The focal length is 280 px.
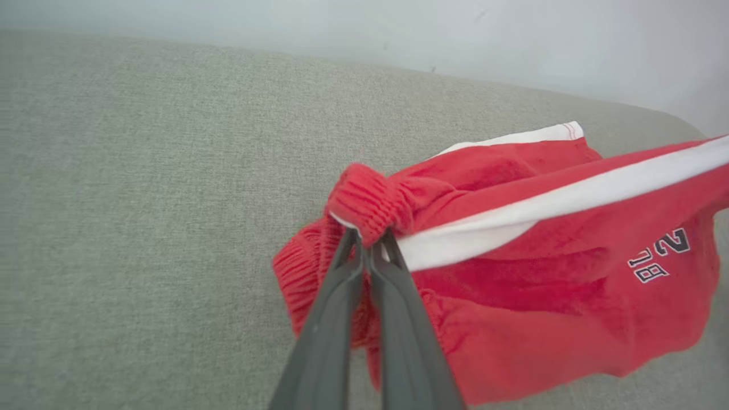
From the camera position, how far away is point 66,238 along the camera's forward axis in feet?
0.410

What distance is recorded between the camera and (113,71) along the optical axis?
18.0 cm

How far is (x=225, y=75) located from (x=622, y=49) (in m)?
0.585

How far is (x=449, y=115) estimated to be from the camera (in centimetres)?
22.8

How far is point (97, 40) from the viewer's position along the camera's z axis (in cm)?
19.7

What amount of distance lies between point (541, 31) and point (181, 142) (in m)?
0.476

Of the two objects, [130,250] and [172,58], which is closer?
[130,250]

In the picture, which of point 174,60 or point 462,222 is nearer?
point 462,222

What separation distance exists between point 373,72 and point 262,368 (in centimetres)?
22.4

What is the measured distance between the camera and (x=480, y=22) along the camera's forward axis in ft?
1.205

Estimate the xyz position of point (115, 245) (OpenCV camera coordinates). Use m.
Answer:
(-0.117, 0.023, 0.128)

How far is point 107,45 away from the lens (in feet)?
0.639

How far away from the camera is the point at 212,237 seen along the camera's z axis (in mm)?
139

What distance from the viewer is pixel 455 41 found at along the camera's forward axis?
0.390m

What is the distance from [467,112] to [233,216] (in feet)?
0.659

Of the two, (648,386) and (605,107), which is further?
(605,107)

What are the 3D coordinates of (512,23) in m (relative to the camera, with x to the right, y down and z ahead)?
(0.209, -0.240, 0.372)
